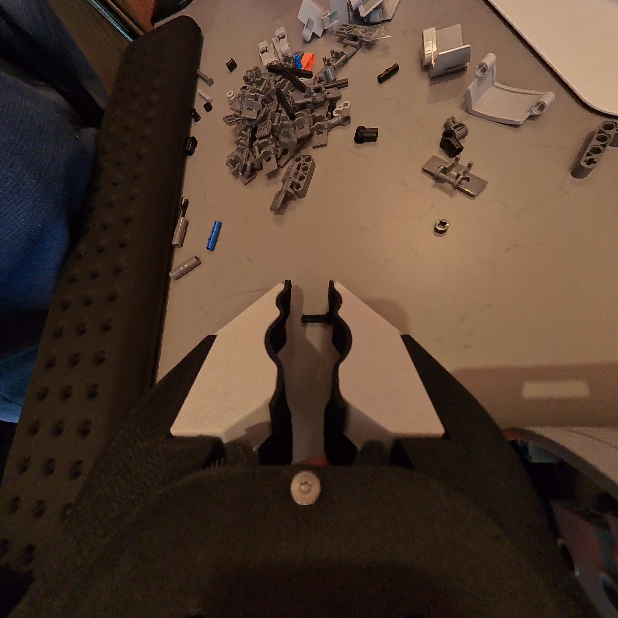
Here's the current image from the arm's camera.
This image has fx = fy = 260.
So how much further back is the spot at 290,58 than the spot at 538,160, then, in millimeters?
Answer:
78
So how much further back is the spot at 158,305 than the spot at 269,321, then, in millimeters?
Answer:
88
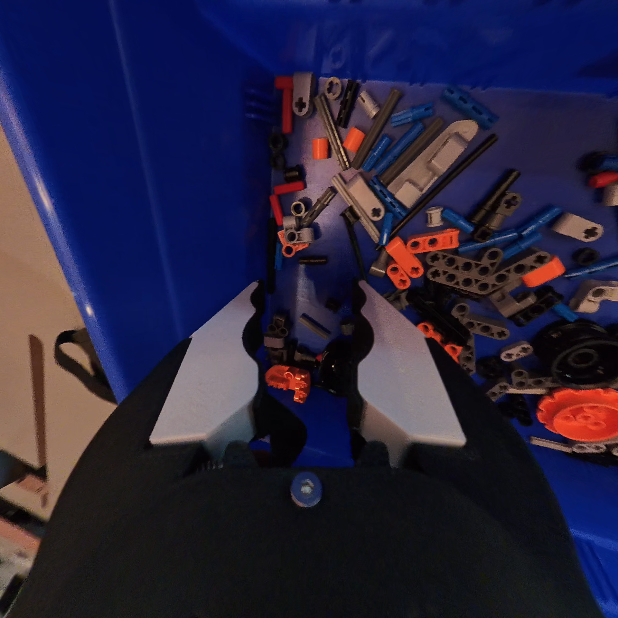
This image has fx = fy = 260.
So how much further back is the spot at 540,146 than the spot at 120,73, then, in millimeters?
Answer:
44
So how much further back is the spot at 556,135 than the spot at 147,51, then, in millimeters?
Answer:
38
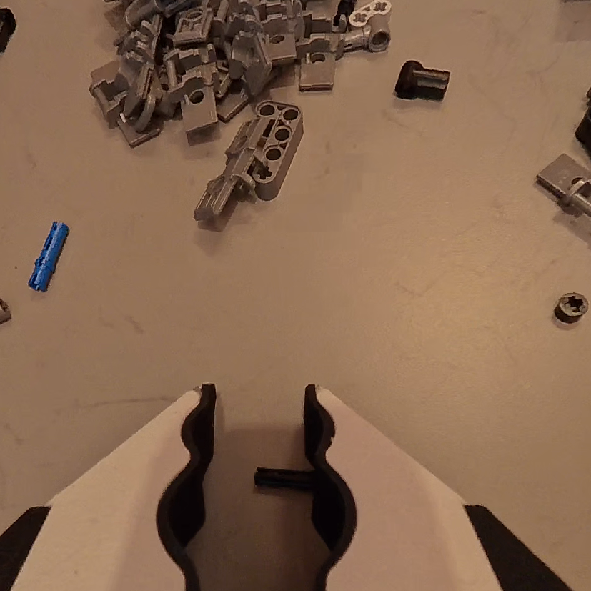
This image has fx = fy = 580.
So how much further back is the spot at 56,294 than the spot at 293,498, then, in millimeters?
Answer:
40
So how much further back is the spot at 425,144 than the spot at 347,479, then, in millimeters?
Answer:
110
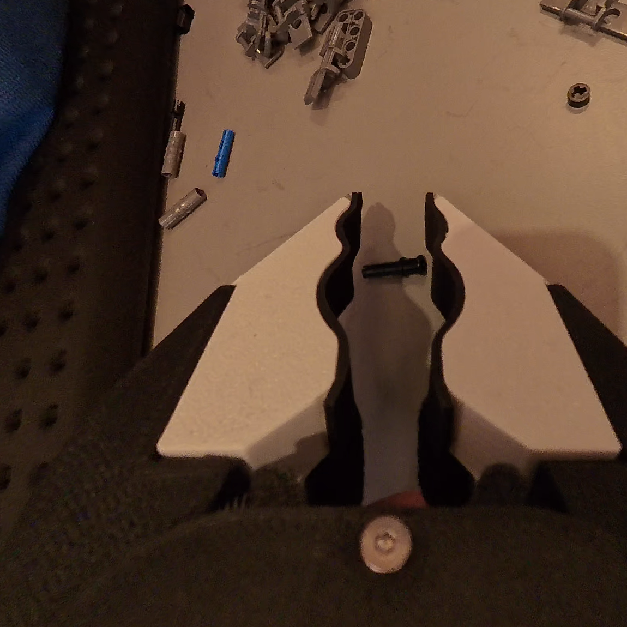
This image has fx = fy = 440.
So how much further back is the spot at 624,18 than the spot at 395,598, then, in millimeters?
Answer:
72
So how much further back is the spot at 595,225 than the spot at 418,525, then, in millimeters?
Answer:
69
